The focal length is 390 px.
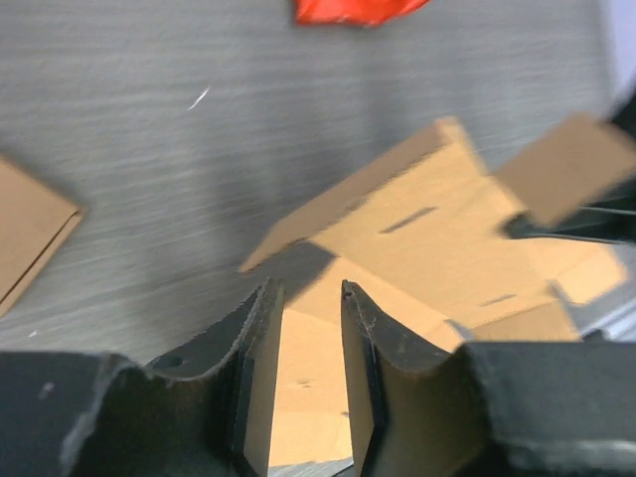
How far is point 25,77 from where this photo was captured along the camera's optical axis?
27.6 centimetres

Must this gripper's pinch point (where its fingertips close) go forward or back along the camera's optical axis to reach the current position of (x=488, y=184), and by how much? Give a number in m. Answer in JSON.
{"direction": "forward", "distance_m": 0.044}

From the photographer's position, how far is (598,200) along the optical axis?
215 mm

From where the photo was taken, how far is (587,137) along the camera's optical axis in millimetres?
174

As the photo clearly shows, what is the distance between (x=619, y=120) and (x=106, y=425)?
262 millimetres

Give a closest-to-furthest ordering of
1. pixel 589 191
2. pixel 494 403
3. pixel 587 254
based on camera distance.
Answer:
pixel 494 403 → pixel 589 191 → pixel 587 254

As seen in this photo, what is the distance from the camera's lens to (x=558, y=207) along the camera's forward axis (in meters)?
0.18

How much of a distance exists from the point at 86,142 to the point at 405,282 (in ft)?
0.84

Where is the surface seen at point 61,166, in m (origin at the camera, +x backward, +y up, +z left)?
(-0.285, 0.055, 0.190)

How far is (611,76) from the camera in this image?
0.63 metres

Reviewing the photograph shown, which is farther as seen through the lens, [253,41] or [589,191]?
[253,41]

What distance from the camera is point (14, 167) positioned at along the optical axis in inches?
9.97

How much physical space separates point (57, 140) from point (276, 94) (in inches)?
7.22

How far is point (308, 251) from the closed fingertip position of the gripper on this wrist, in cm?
22.7

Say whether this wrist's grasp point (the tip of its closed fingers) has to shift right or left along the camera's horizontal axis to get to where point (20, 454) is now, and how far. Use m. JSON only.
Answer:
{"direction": "left", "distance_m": 0.019}

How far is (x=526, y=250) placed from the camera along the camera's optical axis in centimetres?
25.8

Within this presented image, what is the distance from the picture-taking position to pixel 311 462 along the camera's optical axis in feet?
1.21

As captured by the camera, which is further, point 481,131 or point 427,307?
point 481,131

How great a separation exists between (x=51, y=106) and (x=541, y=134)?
0.57 m

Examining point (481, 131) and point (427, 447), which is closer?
point (427, 447)

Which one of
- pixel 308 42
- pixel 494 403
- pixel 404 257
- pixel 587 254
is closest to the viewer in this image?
pixel 494 403

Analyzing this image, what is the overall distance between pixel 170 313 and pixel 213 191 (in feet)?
0.35

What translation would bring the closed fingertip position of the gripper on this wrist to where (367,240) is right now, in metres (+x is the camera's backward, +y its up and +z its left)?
(-0.063, 0.018, -0.029)

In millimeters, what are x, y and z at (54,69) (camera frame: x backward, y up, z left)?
(-284, 126, 195)

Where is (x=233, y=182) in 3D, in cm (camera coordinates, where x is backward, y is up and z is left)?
(-34.3, 5.1, 7.6)

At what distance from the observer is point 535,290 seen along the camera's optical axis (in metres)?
0.32

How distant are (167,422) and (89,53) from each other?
13.31 inches
